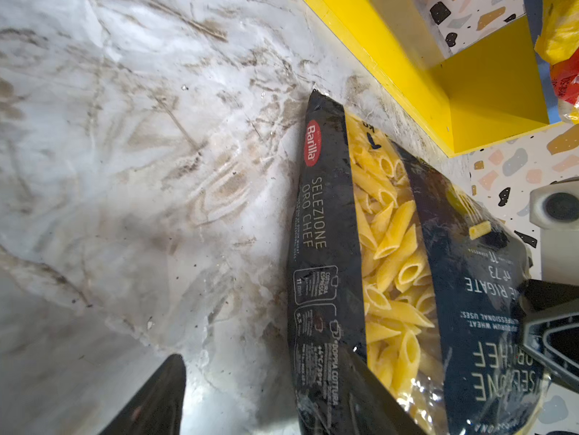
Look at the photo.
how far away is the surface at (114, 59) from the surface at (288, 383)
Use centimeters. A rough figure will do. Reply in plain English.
It comes to 21 centimetres.

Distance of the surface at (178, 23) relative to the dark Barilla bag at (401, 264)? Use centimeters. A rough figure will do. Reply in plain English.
Around 19 centimetres.

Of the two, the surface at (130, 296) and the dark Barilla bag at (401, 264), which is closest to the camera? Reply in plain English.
The surface at (130, 296) is nearer.

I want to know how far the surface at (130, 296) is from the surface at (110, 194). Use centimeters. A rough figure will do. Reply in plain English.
Around 5 centimetres, point to point.

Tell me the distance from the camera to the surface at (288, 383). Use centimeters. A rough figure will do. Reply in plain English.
I'd say 17 centimetres.

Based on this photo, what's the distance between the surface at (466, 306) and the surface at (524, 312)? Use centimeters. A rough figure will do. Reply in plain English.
Roughly 6 centimetres in a straight line.

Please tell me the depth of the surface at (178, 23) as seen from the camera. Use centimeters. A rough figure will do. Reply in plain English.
Estimated at 15 centimetres.

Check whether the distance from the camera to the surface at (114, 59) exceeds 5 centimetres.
yes

